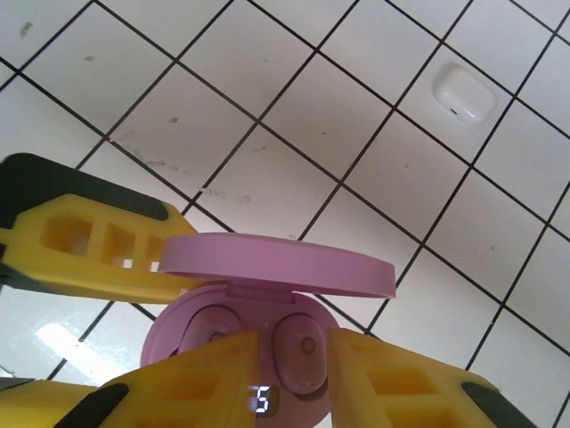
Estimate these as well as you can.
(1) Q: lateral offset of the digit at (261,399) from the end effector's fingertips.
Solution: I'd say 0.8 centimetres left.
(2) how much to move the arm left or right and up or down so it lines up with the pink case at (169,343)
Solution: The offset is 3.2 centimetres left and 0.2 centimetres up.
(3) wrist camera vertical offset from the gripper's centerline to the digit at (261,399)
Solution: Target offset 1.3 centimetres down.
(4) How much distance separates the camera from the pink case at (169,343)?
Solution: 9.2 centimetres.
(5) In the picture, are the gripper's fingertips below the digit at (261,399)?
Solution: No.
